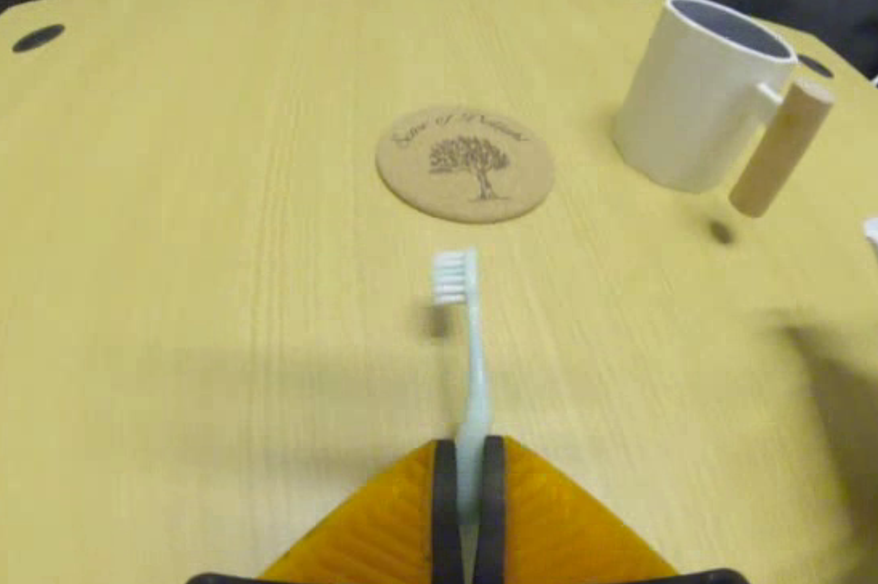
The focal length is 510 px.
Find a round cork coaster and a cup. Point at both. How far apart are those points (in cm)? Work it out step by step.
Round cork coaster: pixel (465, 164), depth: about 26.5 cm
Cup: pixel (715, 88), depth: about 23.3 cm
Difference across the image: about 13.7 cm
Depth difference = 26.5 - 23.3 = 3.2 cm
Total distance = sqrt(difference across the image^2 + depth difference^2) = sqrt(13.7^2 + 3.2^2) = 14.1 cm
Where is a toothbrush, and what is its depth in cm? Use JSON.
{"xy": [459, 260], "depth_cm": 18.2}
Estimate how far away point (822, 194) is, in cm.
32.4
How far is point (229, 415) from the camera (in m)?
0.159
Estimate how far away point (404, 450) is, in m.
0.163
